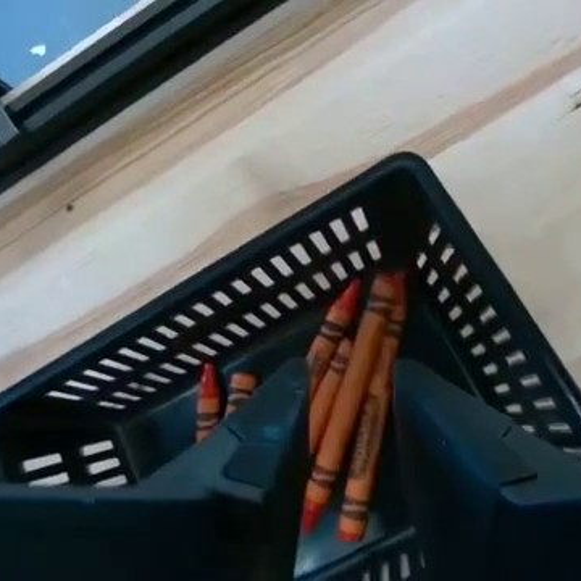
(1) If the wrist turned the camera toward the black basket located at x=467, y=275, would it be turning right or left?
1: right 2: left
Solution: 1: right
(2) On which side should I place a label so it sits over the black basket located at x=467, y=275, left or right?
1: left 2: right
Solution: 2: right
